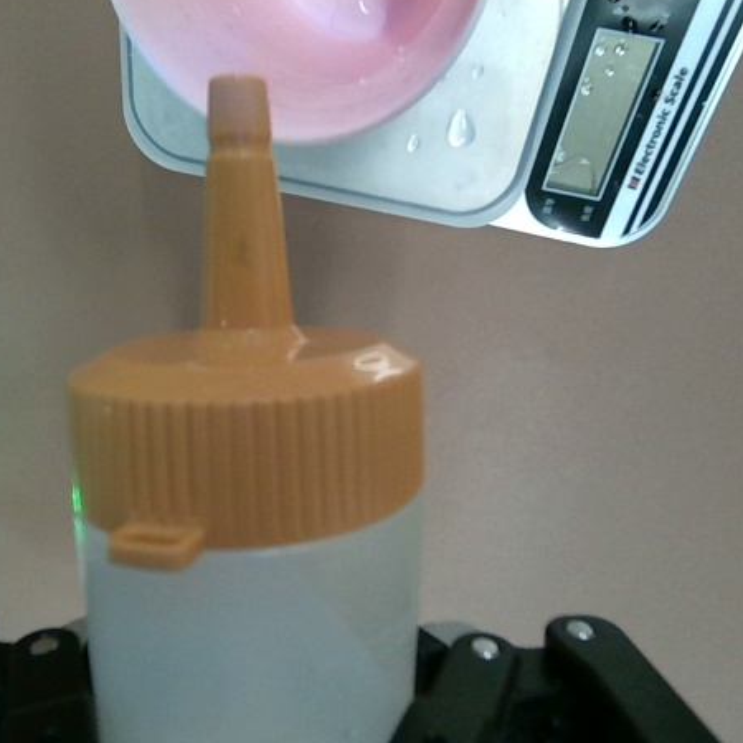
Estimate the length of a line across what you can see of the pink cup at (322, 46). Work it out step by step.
Actual size ~ 6.5 cm
Endpoints: (137, 46), (461, 46)
Size in the image = 461 - 137 = 324 px
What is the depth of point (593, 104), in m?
0.21
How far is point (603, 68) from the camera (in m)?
0.21
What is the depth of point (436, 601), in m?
0.41
